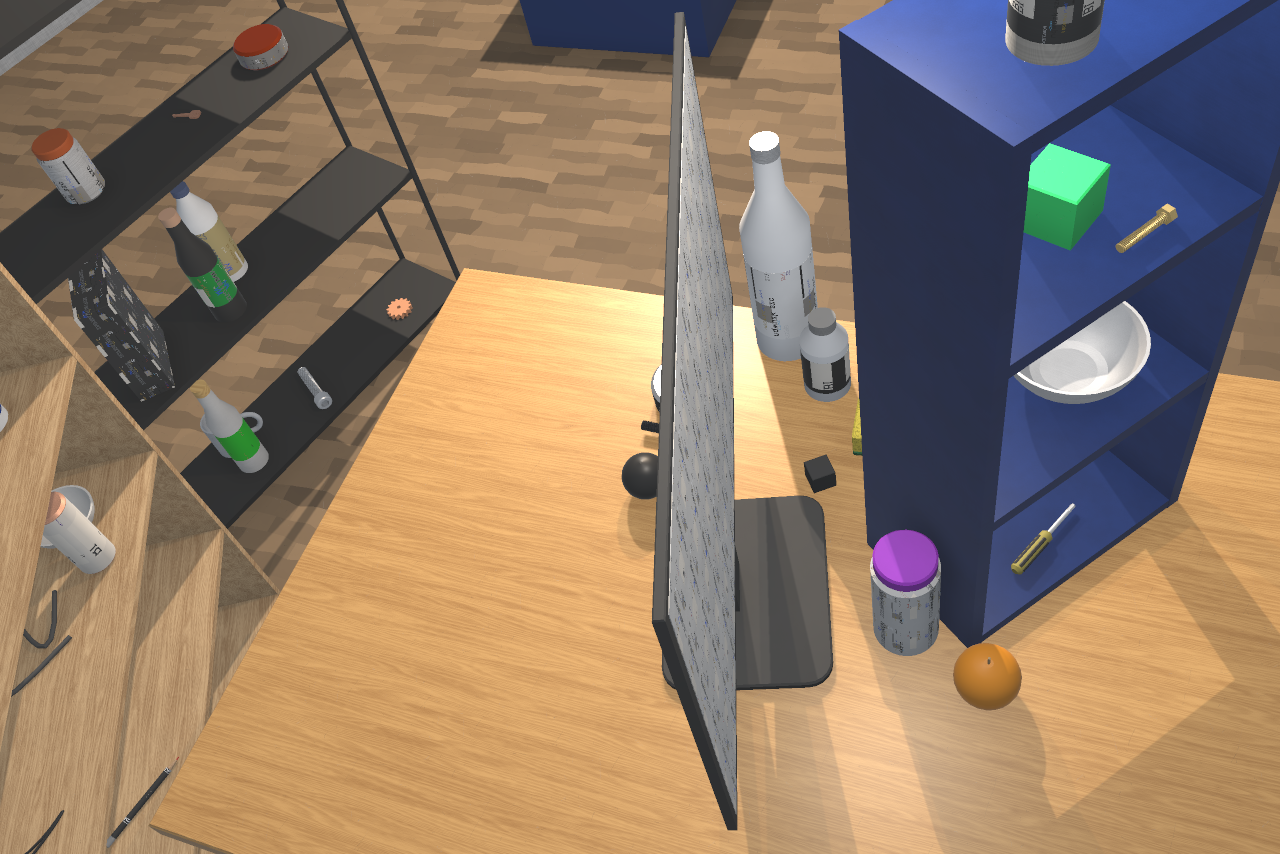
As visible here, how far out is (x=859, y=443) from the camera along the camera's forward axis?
1.299m

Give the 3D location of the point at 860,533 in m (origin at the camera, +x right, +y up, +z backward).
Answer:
(0.232, -0.112, -1.260)

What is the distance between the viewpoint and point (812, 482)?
128.4 centimetres

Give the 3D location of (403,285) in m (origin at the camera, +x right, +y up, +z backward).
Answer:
(-0.501, 0.300, -2.536)

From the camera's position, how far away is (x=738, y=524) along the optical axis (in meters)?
1.282

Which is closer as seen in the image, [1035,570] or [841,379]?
[1035,570]

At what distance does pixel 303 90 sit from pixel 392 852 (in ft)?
7.793

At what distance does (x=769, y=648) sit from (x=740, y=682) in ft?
0.150

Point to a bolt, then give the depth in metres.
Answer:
(1148, 227), 0.872 metres

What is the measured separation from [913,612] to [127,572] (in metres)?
1.103

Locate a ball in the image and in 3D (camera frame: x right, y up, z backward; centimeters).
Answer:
[641,475], at (0.2, -5.2, -129.6)

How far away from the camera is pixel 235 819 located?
119.3cm

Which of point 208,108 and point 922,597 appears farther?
point 208,108

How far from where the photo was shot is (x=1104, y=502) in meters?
1.214

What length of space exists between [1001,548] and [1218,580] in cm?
20.3

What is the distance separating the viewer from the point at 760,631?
1.202 metres

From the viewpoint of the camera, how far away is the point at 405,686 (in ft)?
4.095

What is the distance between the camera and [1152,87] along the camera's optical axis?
3.012 ft
